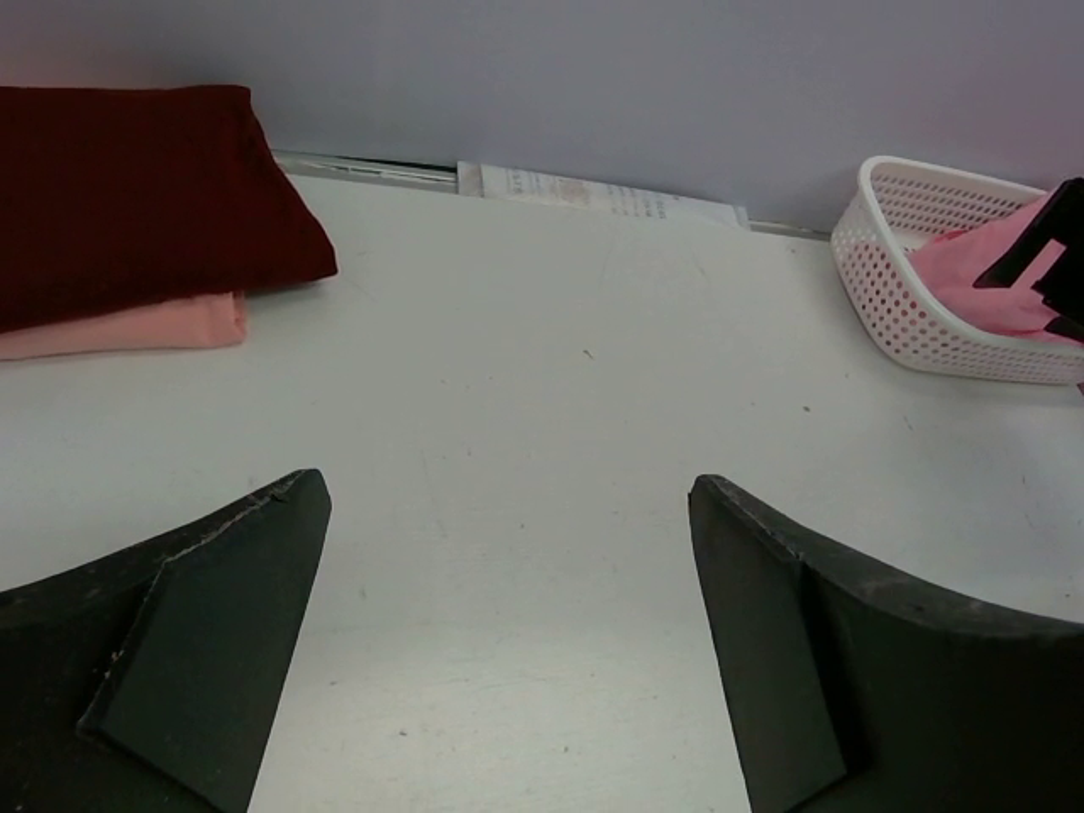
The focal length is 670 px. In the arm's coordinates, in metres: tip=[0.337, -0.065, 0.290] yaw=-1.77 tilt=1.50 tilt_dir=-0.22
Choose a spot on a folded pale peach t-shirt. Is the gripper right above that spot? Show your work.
Folded pale peach t-shirt: at (121, 326)
Going straight down, the gripper lands at: (371, 714)
Offset right in the image ≈ -0.190 m
Offset up in the image ≈ 0.210 m
Image right, in the arm's axes = (cos(yaw), sin(yaw)) = (cos(-1.77), sin(-1.77)) = (-0.198, -0.980)
Image up, in the arm's axes = (-sin(yaw), cos(yaw)) = (0.980, -0.198)
Move = offset right · image right + offset up · image up = -0.190 · (-0.198, -0.980) + 0.210 · (0.980, -0.198) = (0.243, 0.145) m
New position = tip + move = (0.337, -0.065) + (0.243, 0.145) = (0.580, 0.080) m
Length of the move = √(0.243² + 0.145²) = 0.283 m
Lined up (within 0.02 m)? 0.283 ≥ 0.02, so no
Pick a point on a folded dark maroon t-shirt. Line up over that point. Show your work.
Folded dark maroon t-shirt: at (138, 195)
Going straight down, the gripper lands at: (371, 714)
Offset right in the image ≈ -0.202 m
Offset up in the image ≈ 0.291 m
Image right, in the arm's axes = (cos(yaw), sin(yaw)) = (cos(-1.77), sin(-1.77)) = (-0.198, -0.980)
Image up, in the arm's axes = (-sin(yaw), cos(yaw)) = (0.980, -0.198)
Move = offset right · image right + offset up · image up = -0.202 · (-0.198, -0.980) + 0.291 · (0.980, -0.198) = (0.325, 0.140) m
New position = tip + move = (0.337, -0.065) + (0.325, 0.140) = (0.662, 0.075) m
Length of the move = √(0.325² + 0.140²) = 0.354 m
Lined up already (within 0.02 m)? 0.354 ≥ 0.02, so no
